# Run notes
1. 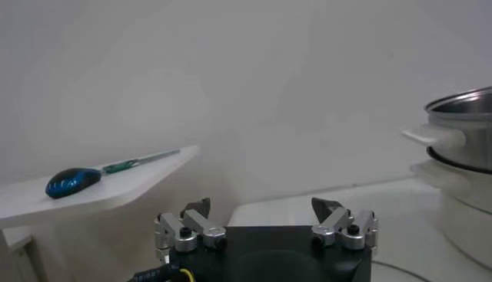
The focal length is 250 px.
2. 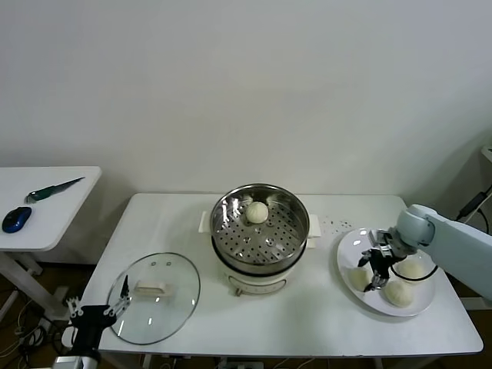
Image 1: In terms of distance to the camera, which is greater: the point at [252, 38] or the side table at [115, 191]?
The point at [252, 38].
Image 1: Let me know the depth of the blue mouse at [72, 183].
15.6 inches.
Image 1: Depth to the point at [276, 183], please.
27.8 inches.
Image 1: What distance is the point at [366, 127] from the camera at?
25.6 inches.
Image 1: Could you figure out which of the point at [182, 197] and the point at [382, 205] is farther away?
The point at [182, 197].
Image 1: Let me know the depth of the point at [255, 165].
27.5 inches.
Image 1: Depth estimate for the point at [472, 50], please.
23.2 inches.
